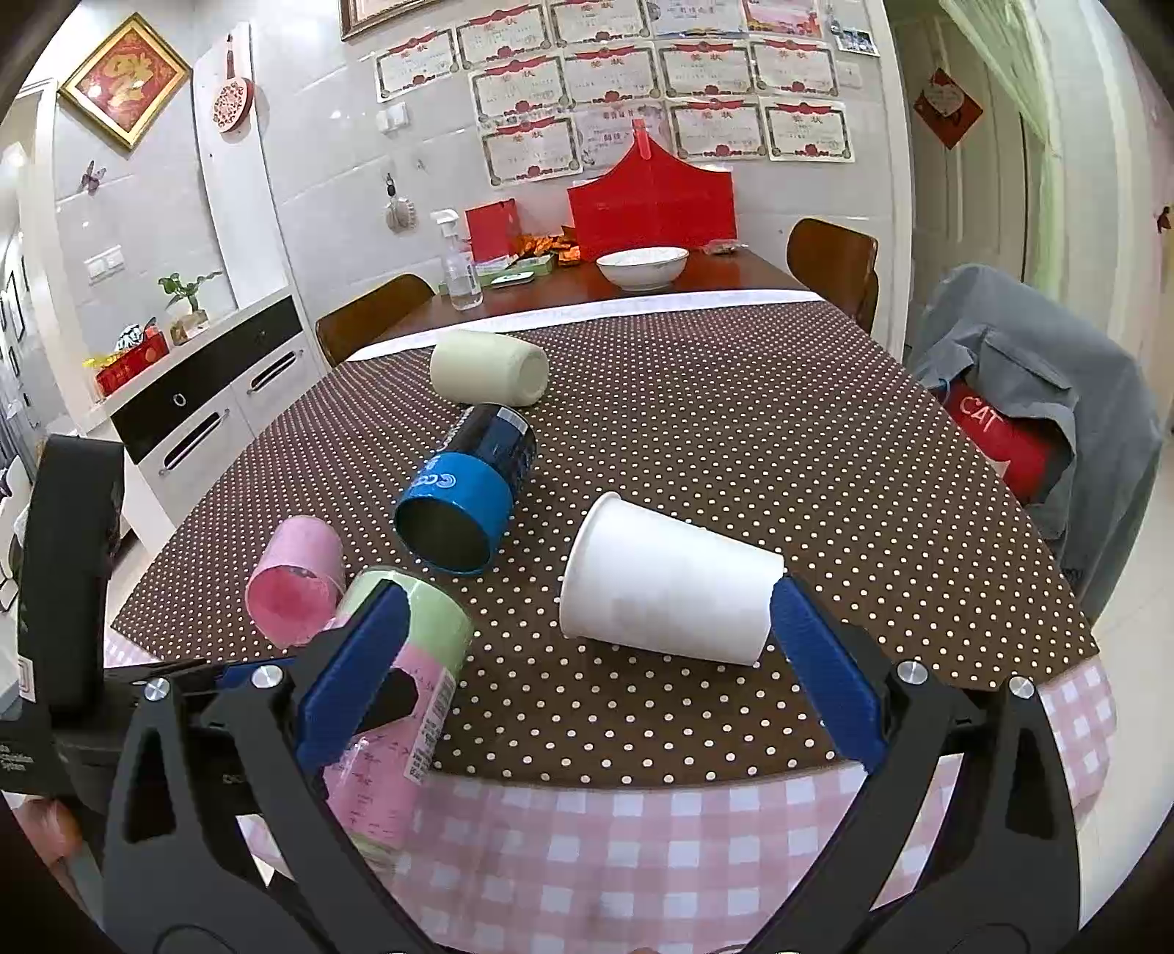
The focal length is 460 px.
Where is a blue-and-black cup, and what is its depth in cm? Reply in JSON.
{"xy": [454, 511], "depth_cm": 25.4}
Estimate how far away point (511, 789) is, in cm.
15.8
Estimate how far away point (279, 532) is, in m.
0.246
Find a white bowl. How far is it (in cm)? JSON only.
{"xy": [637, 269], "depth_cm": 73.0}
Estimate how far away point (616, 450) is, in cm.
36.5
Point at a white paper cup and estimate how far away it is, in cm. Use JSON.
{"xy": [654, 581], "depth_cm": 17.9}
